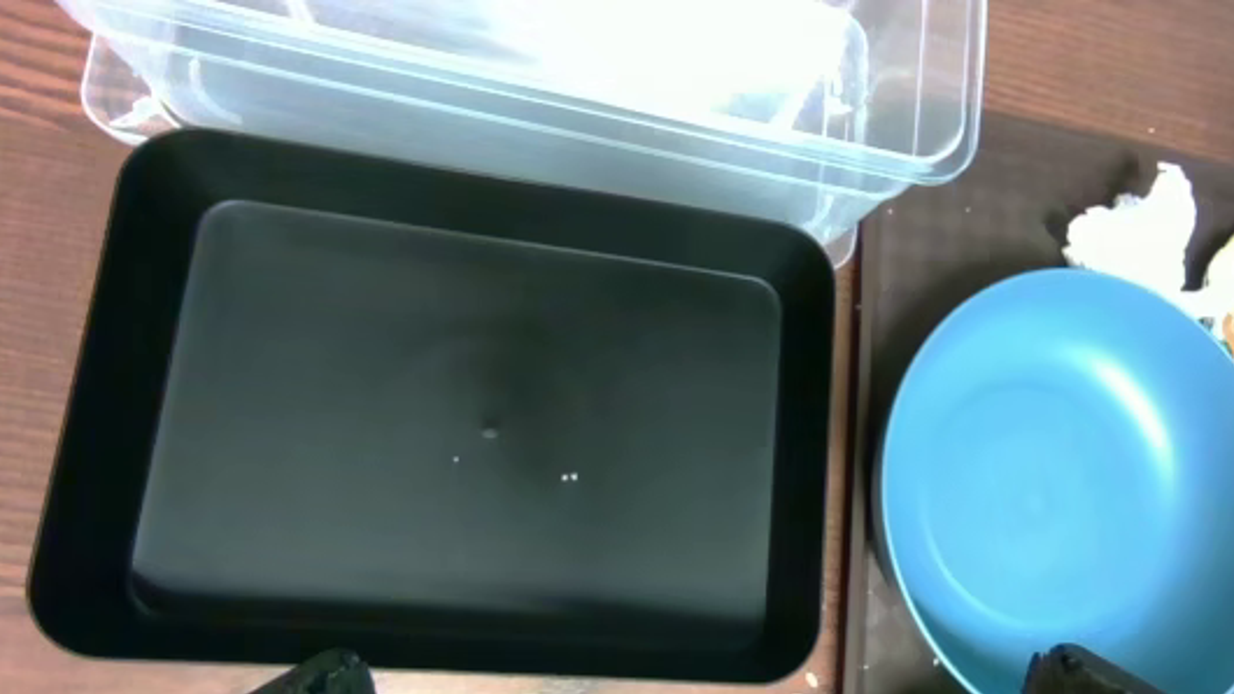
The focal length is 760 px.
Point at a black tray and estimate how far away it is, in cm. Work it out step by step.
Location: (87, 469)
Edge pixels: (72, 390), (828, 424)
Apparent size = √((828 - 72)² + (424 - 390)²) = 757 px
Actual size ≈ 27.4 cm
Distance from the camera = focal length · actual size / apparent size = 760 · 27.4 / 757 = 27.5 cm
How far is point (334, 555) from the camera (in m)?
0.294
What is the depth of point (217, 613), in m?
0.282
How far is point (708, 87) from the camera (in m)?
0.362
